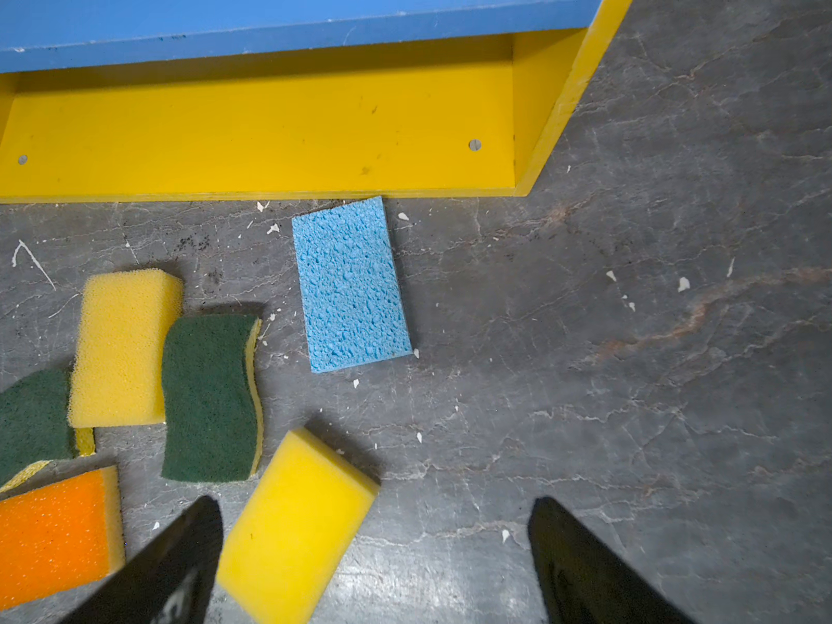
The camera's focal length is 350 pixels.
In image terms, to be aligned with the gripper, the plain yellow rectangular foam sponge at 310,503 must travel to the right.
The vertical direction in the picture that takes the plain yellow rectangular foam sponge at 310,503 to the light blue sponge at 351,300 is up.
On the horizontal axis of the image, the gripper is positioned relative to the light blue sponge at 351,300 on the right.
